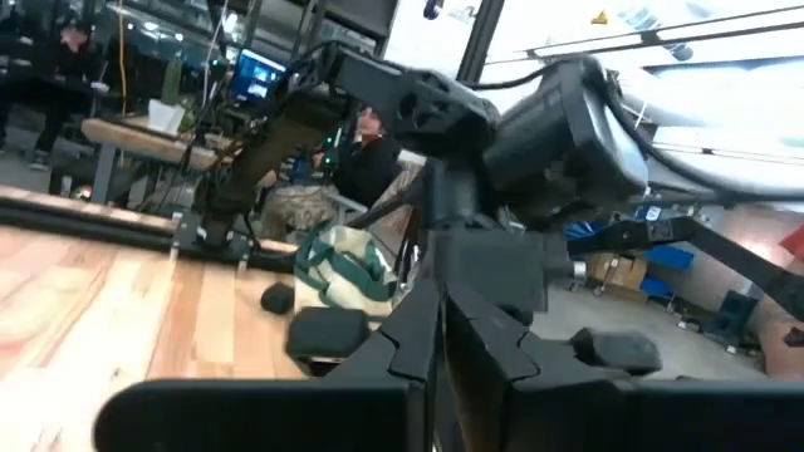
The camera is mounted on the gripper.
Quick one: lateral offset from the jaws to the bag at (342, 271)? Use centimetres.
8.1 centimeters to the left
Estimate how much forward motion is left before the fingertips come level with the bag at (342, 271). Use centimetres.
about 31.5 centimeters
